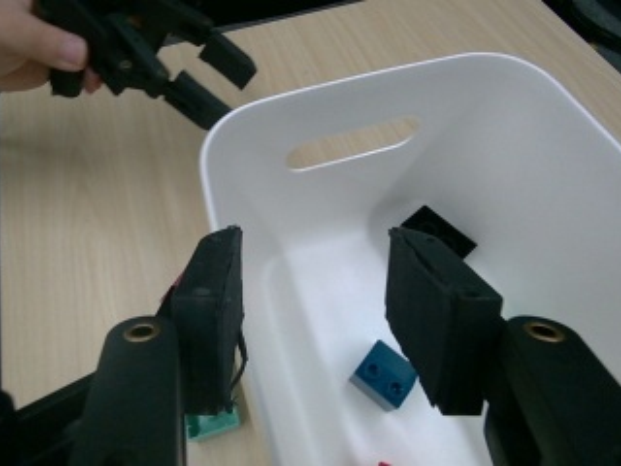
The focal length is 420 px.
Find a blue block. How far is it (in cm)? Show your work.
Location: (383, 377)
Opposite edges: (363, 360), (406, 393)
Apparent size = sqrt((406 - 363)^2 + (393 - 360)^2) = 54 px
Actual size ≈ 3.1 cm
Depth = focal length * actual size / apparent size = 420 * 3.1 / 54 = 24.1 cm
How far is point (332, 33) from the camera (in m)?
0.45
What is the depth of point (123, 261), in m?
0.33
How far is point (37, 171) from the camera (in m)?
0.37
